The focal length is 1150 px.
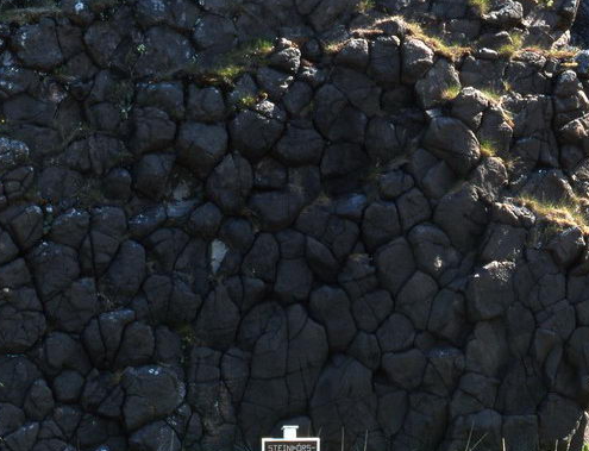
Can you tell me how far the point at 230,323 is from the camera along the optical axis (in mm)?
12311

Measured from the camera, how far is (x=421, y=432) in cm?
1226

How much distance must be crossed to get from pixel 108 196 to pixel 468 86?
419 cm

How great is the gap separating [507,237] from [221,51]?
3782mm

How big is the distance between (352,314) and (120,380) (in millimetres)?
2588

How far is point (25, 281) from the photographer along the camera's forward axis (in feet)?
39.2

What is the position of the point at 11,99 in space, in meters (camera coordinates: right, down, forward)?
(-3.07, -1.37, 12.35)

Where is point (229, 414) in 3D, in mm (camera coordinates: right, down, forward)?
(-697, 2014, 12167)

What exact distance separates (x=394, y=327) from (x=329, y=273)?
0.92 meters

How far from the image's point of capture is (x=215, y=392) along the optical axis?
12.2 m

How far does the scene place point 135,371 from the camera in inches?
473

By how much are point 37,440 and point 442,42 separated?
6.25m

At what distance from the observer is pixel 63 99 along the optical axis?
40.9 ft

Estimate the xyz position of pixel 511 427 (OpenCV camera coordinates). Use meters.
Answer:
(2.31, 2.16, 12.29)

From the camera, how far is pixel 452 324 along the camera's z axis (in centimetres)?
1244

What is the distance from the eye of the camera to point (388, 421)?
40.4 ft

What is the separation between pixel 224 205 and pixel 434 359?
2.82m

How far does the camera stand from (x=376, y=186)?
12.7 meters
